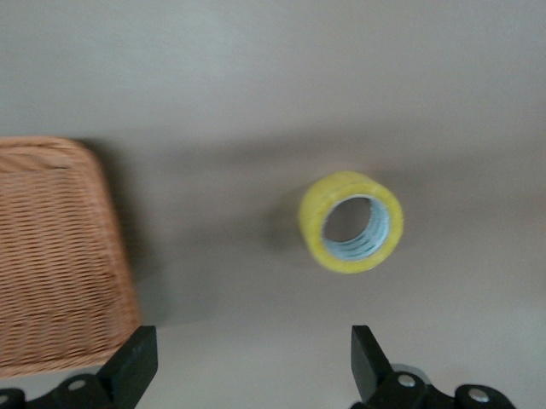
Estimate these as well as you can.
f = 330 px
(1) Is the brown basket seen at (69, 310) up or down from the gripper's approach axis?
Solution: down
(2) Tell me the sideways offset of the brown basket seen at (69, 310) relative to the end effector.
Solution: 0.234 m left
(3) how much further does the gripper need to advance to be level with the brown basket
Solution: around 0.217 m
